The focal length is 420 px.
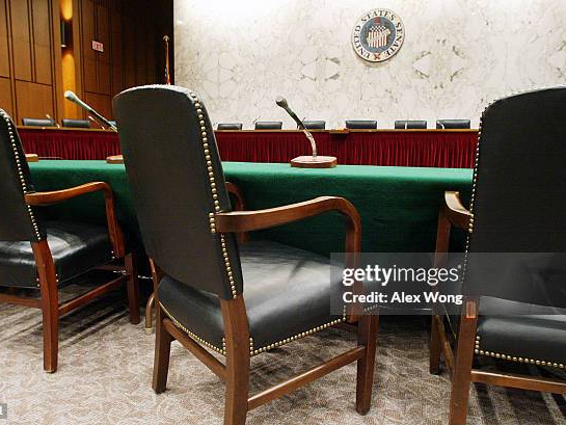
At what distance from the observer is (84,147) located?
3355 millimetres

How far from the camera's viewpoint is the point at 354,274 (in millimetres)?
1150

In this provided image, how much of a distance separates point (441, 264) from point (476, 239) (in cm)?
40

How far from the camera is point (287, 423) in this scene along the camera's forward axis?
1.23m

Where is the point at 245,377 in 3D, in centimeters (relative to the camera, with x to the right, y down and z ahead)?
(-9, 38, 95)

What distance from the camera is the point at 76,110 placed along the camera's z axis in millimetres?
7463

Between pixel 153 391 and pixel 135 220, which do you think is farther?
pixel 135 220

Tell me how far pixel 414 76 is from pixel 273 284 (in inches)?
211

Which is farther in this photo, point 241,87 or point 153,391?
point 241,87

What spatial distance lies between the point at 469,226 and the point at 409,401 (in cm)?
70

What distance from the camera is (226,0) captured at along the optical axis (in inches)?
253

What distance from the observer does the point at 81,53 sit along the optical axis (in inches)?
292

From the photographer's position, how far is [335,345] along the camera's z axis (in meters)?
1.72

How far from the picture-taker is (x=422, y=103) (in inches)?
226

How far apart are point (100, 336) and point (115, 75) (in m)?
7.92

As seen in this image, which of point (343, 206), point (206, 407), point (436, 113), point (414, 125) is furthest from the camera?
point (436, 113)

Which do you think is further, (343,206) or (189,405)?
(189,405)

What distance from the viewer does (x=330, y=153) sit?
9.97 ft

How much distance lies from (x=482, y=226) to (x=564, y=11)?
5.76 m

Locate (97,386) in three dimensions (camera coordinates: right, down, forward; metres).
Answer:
(-0.63, 0.59, 1.40)

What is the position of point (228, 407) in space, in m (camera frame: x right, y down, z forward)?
(-0.12, 0.45, 0.96)

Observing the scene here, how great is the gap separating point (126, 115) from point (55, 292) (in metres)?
0.82

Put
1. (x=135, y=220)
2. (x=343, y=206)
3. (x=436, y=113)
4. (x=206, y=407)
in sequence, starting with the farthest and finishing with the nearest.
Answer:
(x=436, y=113)
(x=135, y=220)
(x=206, y=407)
(x=343, y=206)
